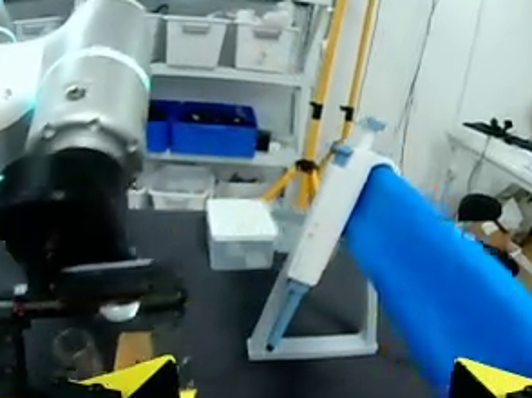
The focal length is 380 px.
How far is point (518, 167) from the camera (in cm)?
184.3
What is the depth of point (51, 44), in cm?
24.4
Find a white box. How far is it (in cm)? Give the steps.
Pixel: (243, 230)
Edges: (209, 235), (277, 235)
Apparent size = 277 − 209 = 68 px
Physical size ≈ 10.5 cm
Depth = focal length × physical size / apparent size = 380 × 10.5 / 68 = 58.7 cm
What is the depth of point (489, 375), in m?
0.092
